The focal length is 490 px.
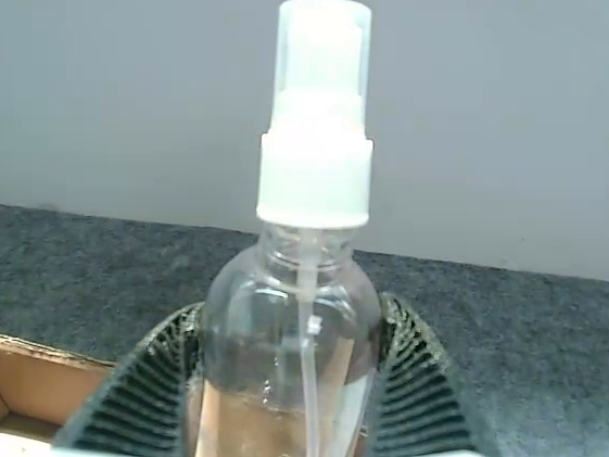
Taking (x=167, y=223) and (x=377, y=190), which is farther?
(x=167, y=223)

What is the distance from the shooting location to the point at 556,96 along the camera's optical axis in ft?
0.754

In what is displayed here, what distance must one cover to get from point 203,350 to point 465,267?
0.211 metres

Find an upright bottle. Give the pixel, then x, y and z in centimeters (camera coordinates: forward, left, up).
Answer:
(287, 338), at (10.5, 0.4, -2.3)

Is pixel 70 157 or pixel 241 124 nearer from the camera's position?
pixel 241 124

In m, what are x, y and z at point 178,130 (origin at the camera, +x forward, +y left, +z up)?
(0.264, 0.068, 0.053)

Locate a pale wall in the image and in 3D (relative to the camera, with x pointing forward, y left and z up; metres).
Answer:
[106,67], at (0.247, 0.100, 0.081)

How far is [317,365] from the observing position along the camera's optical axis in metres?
0.105

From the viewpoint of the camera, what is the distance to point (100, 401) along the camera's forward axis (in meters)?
0.085

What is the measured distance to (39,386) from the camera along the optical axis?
0.185 metres

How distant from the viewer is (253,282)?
0.362 feet

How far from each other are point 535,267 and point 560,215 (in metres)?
0.037

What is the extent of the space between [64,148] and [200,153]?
79 mm

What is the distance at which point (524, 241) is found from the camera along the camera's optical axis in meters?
0.279

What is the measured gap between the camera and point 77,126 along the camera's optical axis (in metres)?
0.269

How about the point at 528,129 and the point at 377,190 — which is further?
the point at 377,190

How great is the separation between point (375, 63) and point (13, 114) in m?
0.198

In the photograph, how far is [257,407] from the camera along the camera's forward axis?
0.107 meters

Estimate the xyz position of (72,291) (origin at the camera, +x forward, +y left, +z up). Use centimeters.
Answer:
(25.1, 11.8, -3.2)
